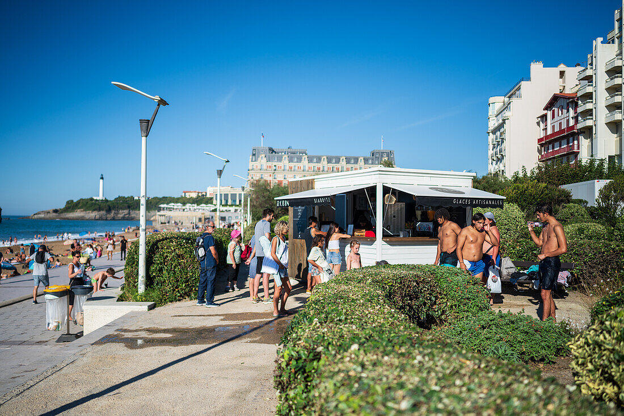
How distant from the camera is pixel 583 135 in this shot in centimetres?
4159

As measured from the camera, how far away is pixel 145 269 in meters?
8.22

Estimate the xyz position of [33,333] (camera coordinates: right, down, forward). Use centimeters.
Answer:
(-524, 237, 755)

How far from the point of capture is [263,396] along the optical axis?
384 centimetres

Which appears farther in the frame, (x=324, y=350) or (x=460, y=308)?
(x=460, y=308)

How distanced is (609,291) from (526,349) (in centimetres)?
443

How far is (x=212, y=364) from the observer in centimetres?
477

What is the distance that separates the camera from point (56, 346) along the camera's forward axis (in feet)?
19.5

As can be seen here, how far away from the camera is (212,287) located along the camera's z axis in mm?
7949

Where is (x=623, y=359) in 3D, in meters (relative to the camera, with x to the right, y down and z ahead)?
(1.66, 0.81, 2.14)

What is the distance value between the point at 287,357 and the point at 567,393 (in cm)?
144

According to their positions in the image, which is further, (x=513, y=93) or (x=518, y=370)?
(x=513, y=93)

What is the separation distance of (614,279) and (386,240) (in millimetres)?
4651

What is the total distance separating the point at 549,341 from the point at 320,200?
224 inches

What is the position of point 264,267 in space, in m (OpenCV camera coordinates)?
(-0.87, 1.11, 7.41)

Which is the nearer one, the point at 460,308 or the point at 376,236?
the point at 460,308

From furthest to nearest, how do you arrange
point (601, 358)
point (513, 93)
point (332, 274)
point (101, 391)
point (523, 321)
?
point (513, 93) → point (332, 274) → point (523, 321) → point (101, 391) → point (601, 358)

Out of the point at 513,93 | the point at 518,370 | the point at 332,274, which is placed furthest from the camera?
the point at 513,93

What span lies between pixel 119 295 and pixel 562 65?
6250 centimetres

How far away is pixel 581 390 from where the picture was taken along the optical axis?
2412 mm

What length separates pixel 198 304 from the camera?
8.08 meters

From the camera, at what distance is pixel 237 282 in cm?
1138

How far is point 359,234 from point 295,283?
7.26ft
